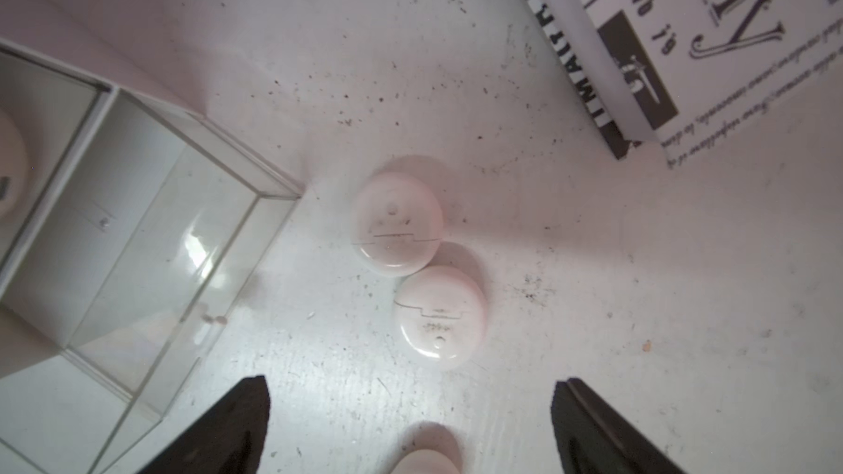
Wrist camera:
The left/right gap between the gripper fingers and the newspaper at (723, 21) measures 11.4 cm right.
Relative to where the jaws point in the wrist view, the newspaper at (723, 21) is 9.7 cm up.
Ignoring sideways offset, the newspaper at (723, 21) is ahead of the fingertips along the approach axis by 7.5 cm.
